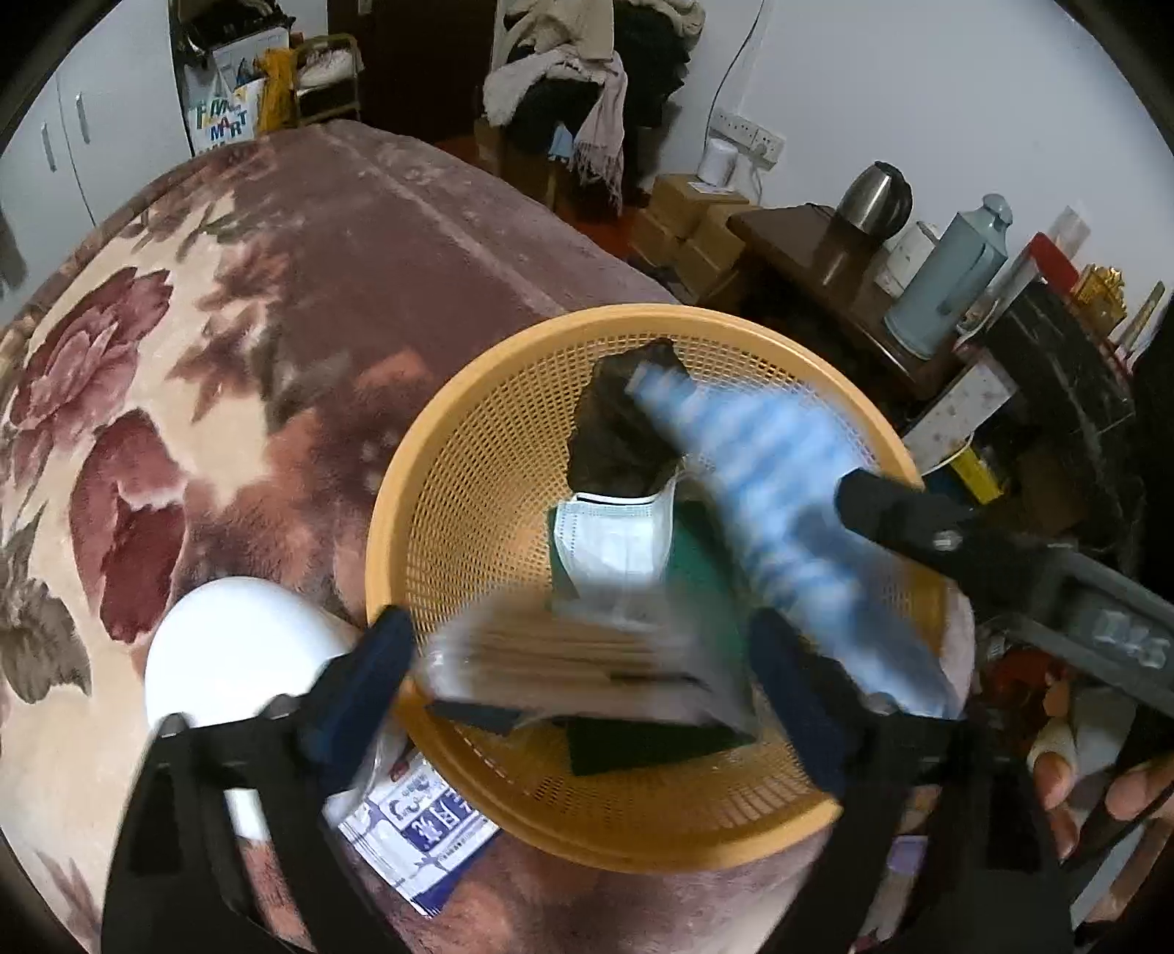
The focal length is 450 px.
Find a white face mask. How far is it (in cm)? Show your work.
Pixel: (617, 544)
Endpoints: (553, 548), (672, 529)
Size in the image = √((672 − 553)² + (548 − 529)²) = 121 px
Real size ≈ 6.4 cm
Depth = focal length × real size ÷ size in the image = 450 × 6.4 ÷ 121 = 23.8 cm
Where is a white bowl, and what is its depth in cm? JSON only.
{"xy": [228, 654], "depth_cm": 11.0}
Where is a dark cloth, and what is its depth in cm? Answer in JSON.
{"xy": [624, 434], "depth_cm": 24.8}
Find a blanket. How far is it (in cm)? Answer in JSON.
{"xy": [221, 331], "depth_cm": 33.0}
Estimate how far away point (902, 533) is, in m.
0.091
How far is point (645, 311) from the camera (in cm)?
23.9
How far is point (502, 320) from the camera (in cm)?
35.3
